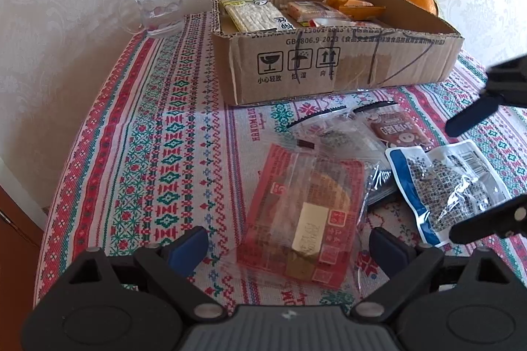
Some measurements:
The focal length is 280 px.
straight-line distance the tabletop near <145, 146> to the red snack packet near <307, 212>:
14.8 centimeters
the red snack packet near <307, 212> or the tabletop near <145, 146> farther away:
The tabletop
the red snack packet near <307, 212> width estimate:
5.9 centimeters
